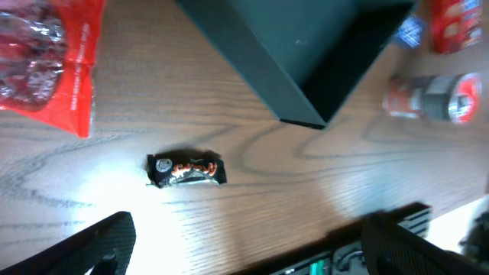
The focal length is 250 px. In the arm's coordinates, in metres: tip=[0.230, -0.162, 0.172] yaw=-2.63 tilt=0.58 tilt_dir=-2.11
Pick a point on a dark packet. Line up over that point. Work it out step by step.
Dark packet: pixel (173, 170)
Where the gripper would land: (155, 141)
Gap right in the picture ≈ 0.011 m
Gap up in the picture ≈ -0.026 m
Picture right, in the arm's axes = (cos(yaw), sin(yaw)) = (cos(-2.63), sin(-2.63)) = (-0.872, -0.490)
Picture up, in the arm's axes = (-sin(yaw), cos(yaw)) = (0.490, -0.872)
Move = gap right * picture right + gap up * picture up = 0.011 * (-0.872, -0.490) + (-0.026) * (0.490, -0.872) = (-0.022, 0.017) m
New position = tip + move = (0.230, -0.162) + (-0.022, 0.017) = (0.208, -0.145) m
Length of the move = sqrt((-0.022)^2 + 0.017^2) = 0.028 m
Already lined up (within 0.02 m)? 0.028 >= 0.02, so no
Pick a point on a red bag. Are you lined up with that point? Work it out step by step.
Red bag: pixel (50, 27)
Where the gripper would land: (155, 141)
Gap right in the picture ≈ -0.072 m
Gap up in the picture ≈ 0.093 m
Picture right, in the arm's axes = (cos(yaw), sin(yaw)) = (cos(-2.63), sin(-2.63)) = (-0.872, -0.490)
Picture up, in the arm's axes = (-sin(yaw), cos(yaw)) = (0.490, -0.872)
Move = gap right * picture right + gap up * picture up = -0.072 * (-0.872, -0.490) + 0.093 * (0.490, -0.872) = (0.108, -0.046) m
New position = tip + move = (0.230, -0.162) + (0.108, -0.046) = (0.338, -0.208) m
Length of the move = sqrt(0.108^2 + (-0.046)^2) = 0.117 m
Lined up (within 0.02 m)? 0.117 >= 0.02, so no
